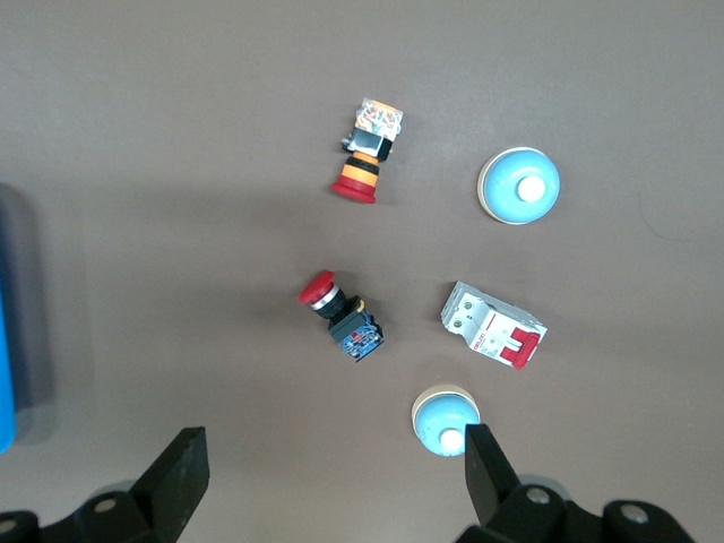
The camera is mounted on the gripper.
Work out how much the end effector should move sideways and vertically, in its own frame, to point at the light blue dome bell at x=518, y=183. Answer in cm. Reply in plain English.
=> The sideways and vertical offset from the gripper's axis to the light blue dome bell at x=518, y=183 is 13.2 cm right and 10.8 cm up.
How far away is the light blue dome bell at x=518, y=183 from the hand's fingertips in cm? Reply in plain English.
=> The light blue dome bell at x=518, y=183 sits 25.2 cm from the gripper's fingertips.
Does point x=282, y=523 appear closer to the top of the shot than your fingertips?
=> No.
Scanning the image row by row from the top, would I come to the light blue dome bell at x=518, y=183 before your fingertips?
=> Yes.
